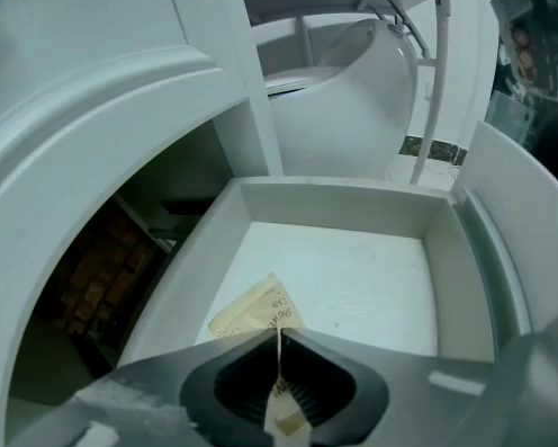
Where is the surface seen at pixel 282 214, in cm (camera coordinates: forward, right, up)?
(18.9, 0.4, 1.0)

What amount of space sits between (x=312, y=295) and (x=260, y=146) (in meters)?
0.150

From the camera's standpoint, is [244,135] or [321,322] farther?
[244,135]

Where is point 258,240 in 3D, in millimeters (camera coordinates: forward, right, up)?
(187, -23, -19)

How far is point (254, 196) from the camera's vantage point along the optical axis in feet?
0.605

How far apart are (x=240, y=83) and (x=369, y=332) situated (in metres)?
0.218

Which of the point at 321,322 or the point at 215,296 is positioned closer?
the point at 321,322

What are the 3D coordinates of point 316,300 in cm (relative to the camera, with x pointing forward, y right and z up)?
(13.4, 3.2, -6.4)

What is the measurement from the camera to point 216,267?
0.502 ft

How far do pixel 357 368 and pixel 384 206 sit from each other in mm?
137

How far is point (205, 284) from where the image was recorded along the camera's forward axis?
0.455ft

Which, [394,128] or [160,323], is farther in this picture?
[394,128]

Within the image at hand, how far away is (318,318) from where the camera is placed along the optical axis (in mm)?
123

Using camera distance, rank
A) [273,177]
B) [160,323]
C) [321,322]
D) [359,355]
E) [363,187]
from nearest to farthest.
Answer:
1. [359,355]
2. [160,323]
3. [321,322]
4. [363,187]
5. [273,177]

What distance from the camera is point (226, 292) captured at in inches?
5.94

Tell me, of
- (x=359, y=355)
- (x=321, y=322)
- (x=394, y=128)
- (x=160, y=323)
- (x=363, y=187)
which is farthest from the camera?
(x=394, y=128)

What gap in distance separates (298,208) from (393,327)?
0.139 m

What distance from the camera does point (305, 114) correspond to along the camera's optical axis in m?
0.399

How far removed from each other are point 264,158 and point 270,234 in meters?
0.083

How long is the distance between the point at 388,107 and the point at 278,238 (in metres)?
0.489

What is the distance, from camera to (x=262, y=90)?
0.148 metres

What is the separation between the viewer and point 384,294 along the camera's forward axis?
12.6 cm

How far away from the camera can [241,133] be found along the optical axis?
157 mm
